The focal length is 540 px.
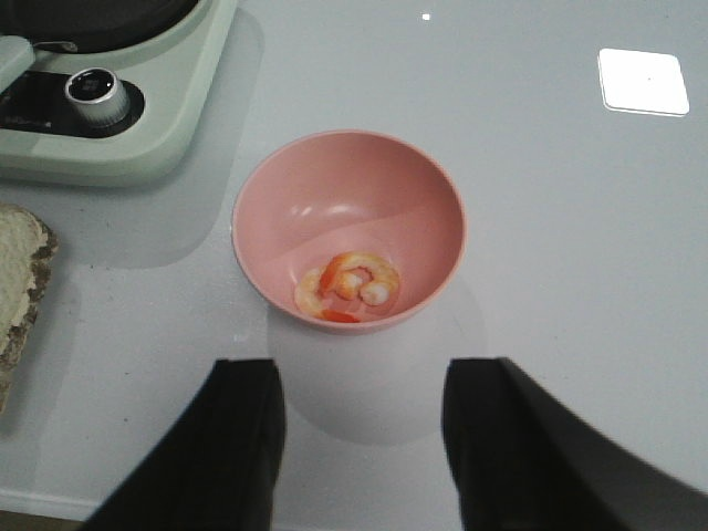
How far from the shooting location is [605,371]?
0.329m

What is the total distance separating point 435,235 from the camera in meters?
0.331

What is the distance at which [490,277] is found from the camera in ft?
1.178

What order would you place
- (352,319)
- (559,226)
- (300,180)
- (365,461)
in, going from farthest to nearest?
1. (559,226)
2. (300,180)
3. (352,319)
4. (365,461)

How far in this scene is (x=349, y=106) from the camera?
17.11 inches

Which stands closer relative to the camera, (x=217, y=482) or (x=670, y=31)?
(x=217, y=482)

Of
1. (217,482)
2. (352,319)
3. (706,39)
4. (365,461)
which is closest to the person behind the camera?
(217,482)

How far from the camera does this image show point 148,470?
0.081 m

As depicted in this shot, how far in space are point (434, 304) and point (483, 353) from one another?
0.043 meters

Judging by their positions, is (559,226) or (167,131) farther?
(559,226)

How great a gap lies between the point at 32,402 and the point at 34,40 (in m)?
0.231

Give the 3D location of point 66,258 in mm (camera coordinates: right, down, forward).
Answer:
(-187, 4, 362)

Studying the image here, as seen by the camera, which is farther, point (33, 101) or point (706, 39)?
point (706, 39)

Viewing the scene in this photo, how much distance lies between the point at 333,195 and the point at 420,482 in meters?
0.182

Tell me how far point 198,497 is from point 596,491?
0.053m

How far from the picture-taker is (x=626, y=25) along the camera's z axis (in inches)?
19.17

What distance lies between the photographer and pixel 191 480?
0.259 feet

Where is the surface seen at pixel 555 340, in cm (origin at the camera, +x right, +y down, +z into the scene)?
(12.7, 5.4, 33.8)

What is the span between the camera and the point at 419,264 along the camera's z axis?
1.092ft

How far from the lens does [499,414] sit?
3.77 inches

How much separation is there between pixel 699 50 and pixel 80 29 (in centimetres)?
49.2

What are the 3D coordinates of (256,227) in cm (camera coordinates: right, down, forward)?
(-5.6, -1.5, 32.4)

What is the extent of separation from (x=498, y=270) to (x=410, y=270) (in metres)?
0.065
